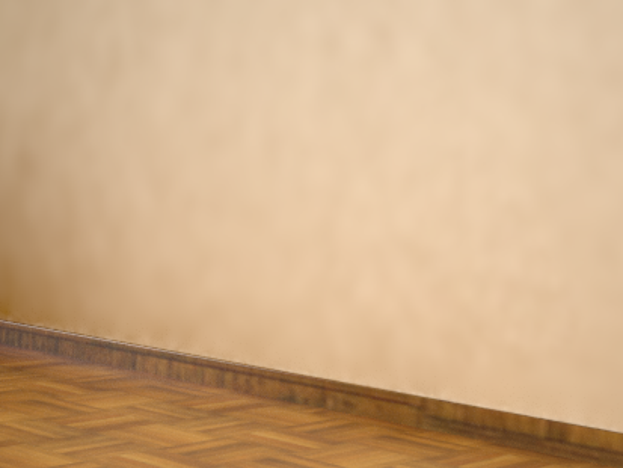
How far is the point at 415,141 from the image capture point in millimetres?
4239

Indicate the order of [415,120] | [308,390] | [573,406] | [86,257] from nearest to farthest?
[573,406] < [415,120] < [308,390] < [86,257]

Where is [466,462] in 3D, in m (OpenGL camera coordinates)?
(0.42, -0.63, -3.77)

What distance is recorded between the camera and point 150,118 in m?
5.03

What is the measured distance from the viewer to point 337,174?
14.6 ft

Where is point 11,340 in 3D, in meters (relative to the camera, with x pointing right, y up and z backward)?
(-1.27, -0.45, -5.58)

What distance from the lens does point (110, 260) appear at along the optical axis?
517 cm

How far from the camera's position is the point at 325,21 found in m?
4.47

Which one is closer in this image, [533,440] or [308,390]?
[533,440]

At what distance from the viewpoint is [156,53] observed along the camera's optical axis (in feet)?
16.4

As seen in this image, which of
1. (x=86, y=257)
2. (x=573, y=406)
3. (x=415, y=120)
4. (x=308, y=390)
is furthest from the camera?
(x=86, y=257)

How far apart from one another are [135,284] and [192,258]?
329 millimetres

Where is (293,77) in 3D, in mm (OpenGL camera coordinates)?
(-63, 537, -4562)

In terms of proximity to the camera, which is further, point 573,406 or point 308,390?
point 308,390

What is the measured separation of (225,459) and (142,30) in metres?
2.02

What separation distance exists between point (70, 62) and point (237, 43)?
0.93 meters

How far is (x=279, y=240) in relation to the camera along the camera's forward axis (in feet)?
15.1

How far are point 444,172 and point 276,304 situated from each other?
2.69 feet

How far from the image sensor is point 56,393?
450 centimetres

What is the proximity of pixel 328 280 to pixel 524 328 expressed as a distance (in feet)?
2.46

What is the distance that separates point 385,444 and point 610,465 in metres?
0.63

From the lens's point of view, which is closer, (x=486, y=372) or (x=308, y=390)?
(x=486, y=372)

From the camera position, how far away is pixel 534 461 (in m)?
3.84
